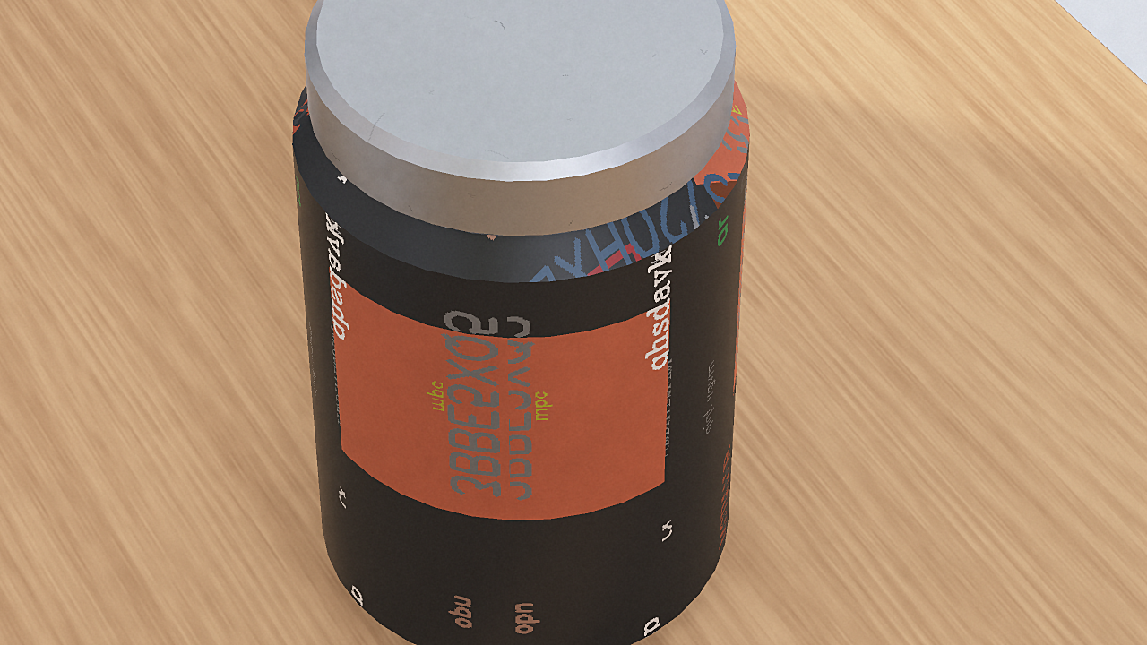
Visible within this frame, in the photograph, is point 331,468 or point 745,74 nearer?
point 331,468

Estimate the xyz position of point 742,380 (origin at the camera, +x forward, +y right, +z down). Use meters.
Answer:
(0.599, 0.032, 0.011)

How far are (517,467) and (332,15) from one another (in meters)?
0.08

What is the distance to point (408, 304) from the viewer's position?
486 millimetres

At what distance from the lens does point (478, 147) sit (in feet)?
1.54

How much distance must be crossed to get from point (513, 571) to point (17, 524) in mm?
104

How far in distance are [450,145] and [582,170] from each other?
0.02 meters

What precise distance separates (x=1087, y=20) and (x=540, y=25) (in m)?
1.42

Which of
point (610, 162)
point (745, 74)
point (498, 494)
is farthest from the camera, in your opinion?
point (745, 74)

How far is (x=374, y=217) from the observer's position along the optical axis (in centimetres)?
48.2

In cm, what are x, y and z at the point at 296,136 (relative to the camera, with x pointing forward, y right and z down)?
(50.0, -4.4, -3.0)

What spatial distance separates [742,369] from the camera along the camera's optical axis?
23.66 inches

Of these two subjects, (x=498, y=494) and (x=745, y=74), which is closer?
(x=498, y=494)

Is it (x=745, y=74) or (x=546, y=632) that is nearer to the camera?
(x=546, y=632)

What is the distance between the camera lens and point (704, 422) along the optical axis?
52.1cm

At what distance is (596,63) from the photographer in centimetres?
48.3

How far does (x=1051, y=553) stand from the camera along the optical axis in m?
0.57

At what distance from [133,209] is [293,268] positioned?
3.8 centimetres

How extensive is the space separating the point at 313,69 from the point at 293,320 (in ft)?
0.44

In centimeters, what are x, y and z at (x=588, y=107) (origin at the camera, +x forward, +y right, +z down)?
(47.5, 0.2, -3.3)

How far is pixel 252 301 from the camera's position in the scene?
61.4cm

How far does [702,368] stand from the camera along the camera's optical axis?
511 millimetres

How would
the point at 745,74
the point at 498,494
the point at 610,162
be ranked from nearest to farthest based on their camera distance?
the point at 610,162, the point at 498,494, the point at 745,74
